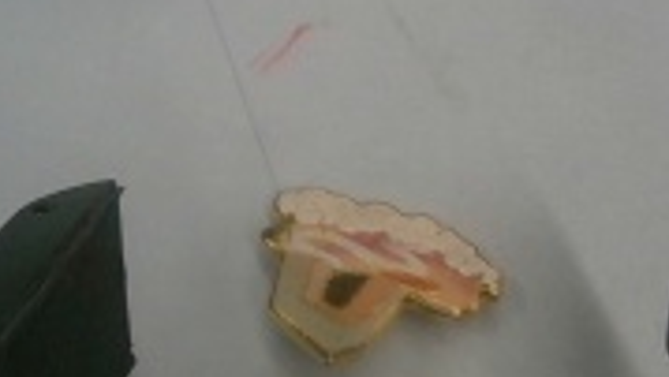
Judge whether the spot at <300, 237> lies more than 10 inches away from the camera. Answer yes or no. no
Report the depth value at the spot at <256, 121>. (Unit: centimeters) 14.3 centimeters, roughly.
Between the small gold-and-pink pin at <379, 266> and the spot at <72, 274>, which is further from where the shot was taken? The small gold-and-pink pin at <379, 266> sits farther back.
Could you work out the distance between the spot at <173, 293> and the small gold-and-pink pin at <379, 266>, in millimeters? approx 35 millimeters
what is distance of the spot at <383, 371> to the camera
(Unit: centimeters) 12.6 centimeters or so.
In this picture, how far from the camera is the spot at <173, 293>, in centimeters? 13.2 centimeters or so.
